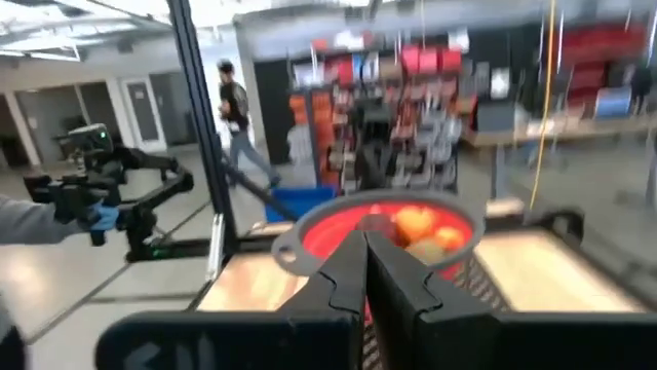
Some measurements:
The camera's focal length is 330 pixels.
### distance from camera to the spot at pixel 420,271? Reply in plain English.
In this image, the depth of the spot at pixel 420,271 is roughly 7.4 centimetres.

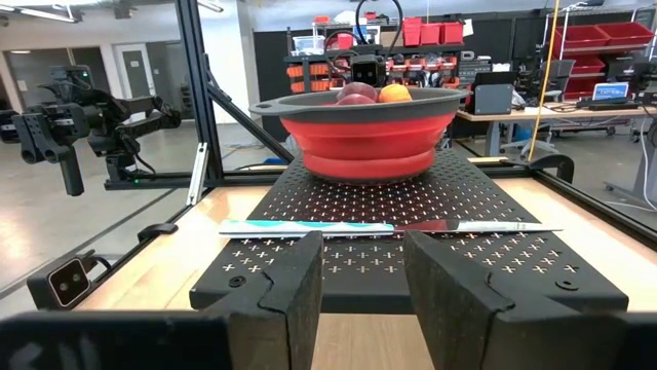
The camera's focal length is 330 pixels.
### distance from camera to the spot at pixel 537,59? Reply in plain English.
In this image, the depth of the spot at pixel 537,59 is roughly 433.2 centimetres.

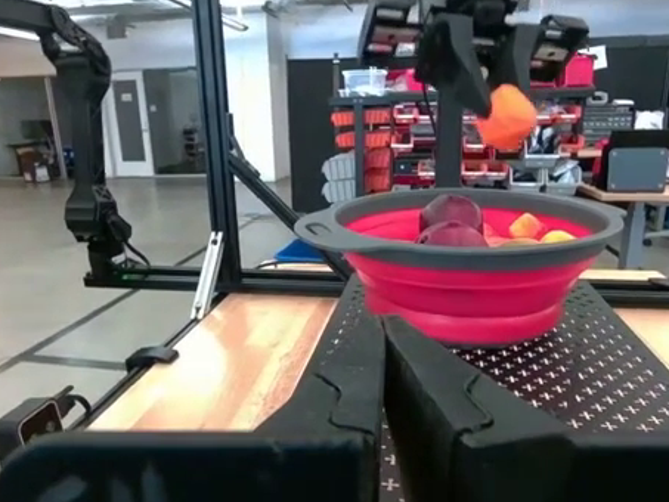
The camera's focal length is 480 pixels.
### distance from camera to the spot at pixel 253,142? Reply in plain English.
In this image, the depth of the spot at pixel 253,142 is roughly 535.2 centimetres.

